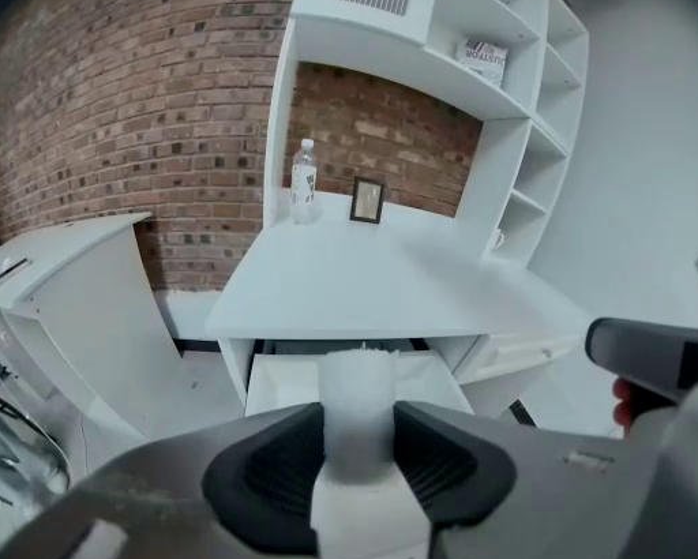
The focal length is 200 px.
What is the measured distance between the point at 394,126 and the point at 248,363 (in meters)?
0.846

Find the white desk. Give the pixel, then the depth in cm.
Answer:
[375, 280], 34.7 cm

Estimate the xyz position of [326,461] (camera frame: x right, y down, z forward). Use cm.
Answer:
(-1.3, 10.5, 9.3)

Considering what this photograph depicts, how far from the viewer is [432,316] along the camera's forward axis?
28.1cm

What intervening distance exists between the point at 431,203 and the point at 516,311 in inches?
24.32

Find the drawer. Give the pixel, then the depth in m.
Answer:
(280,381), 0.321 m

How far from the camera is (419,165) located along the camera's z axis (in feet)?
2.431

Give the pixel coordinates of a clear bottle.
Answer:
(304, 180)

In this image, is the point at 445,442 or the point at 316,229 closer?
the point at 445,442

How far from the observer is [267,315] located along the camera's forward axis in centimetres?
22.4

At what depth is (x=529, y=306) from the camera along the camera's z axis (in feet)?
1.293

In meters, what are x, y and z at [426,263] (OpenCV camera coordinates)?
(0.181, -0.038, 0.466)

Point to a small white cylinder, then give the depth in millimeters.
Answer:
[356,394], 93 millimeters

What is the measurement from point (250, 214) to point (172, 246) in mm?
372

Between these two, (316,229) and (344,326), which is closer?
(344,326)

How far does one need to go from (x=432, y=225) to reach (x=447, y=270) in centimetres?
40.4

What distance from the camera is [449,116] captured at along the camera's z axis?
0.646 m

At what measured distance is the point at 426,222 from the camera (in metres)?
0.785

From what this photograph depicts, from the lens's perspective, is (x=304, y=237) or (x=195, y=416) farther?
(x=195, y=416)

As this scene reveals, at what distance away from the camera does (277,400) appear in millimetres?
317

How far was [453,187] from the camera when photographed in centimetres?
80.6
